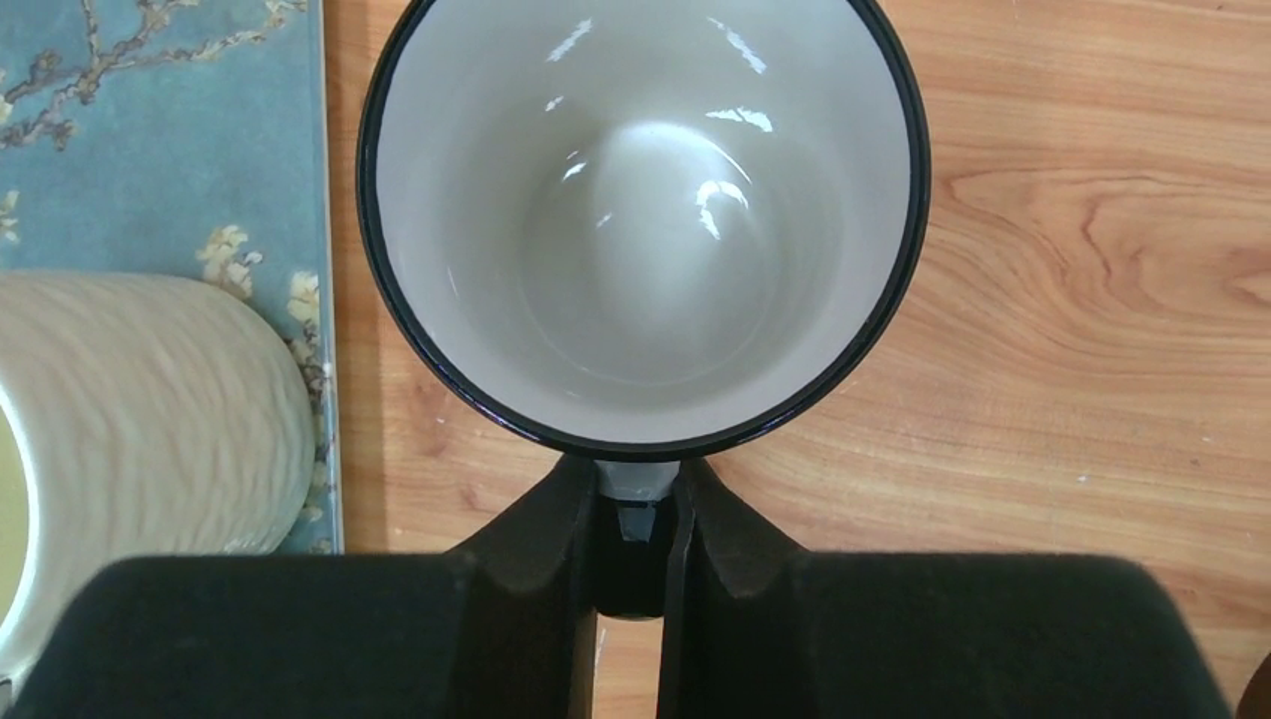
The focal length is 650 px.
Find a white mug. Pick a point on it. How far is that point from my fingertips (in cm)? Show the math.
Where the fingertips would meet: at (643, 446), depth ≈ 14.9 cm
White mug: at (646, 164), depth ≈ 12.8 cm
Forward = object depth - fingertip depth = 12.8 - 14.9 = -2.1 cm
Right of the fingertips ≈ 0.1 cm
Down from the fingertips ≈ -5.9 cm
Distance = sqrt(forward^2 + right^2 + down^2) = sqrt((-2.1)^2 + 0.1^2 + (-5.9)^2) = 6.3 cm
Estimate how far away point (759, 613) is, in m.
0.044
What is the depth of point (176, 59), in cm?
20.3
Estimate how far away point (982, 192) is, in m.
0.187
